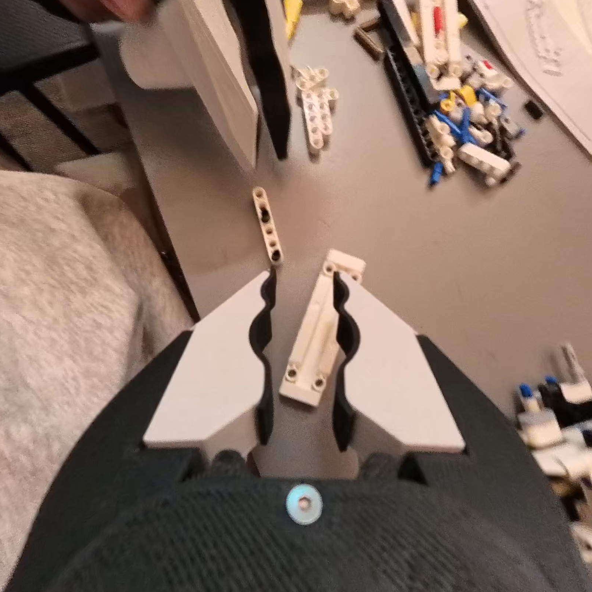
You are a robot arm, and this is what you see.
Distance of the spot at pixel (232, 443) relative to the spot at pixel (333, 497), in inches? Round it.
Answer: 1 in.
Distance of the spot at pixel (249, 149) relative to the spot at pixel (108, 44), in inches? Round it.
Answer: 6 in.
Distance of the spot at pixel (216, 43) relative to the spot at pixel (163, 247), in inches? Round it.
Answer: 6 in.
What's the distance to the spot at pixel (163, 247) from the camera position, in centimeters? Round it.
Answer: 24 cm.
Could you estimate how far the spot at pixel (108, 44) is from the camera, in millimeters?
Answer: 197 mm.
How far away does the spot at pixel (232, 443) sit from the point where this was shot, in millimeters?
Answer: 67 mm.
